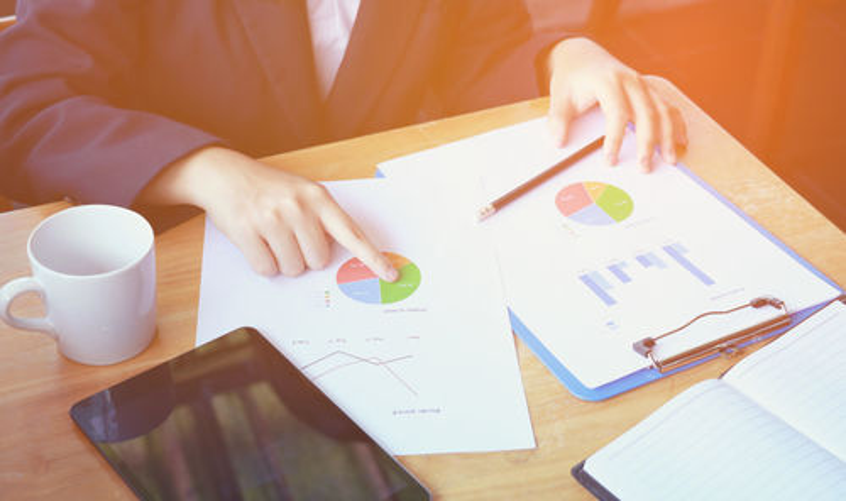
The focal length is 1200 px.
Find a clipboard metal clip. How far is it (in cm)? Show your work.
Pixel: (716, 344)
Endpoints: (642, 356), (789, 313)
Size in pixels = sqrt((789 - 642)^2 + (356 - 313)^2) = 153 px
Actual size ≈ 10.4 cm
Distance = focal length * actual size / size in pixels = 1200 * 10.4 / 153 = 81.6 cm
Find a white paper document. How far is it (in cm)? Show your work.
Pixel: (386, 329)
Endpoints: (207, 231), (525, 400)
Size in pixels = sqrt((525 - 207)^2 + (400 - 231)^2) = 360 px
Actual size ≈ 24.6 cm
Distance = focal length * actual size / size in pixels = 1200 * 24.6 / 360 = 82.0 cm
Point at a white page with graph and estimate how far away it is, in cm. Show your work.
Pixel: (609, 247)
Endpoints: (383, 163), (823, 302)
Size in pixels = sqrt((823 - 383)^2 + (302 - 163)^2) = 461 px
Actual size ≈ 34.0 cm
Distance = focal length * actual size / size in pixels = 1200 * 34.0 / 461 = 88.5 cm
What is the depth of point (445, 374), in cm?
79.4
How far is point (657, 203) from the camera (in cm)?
93.9
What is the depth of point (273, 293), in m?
0.847
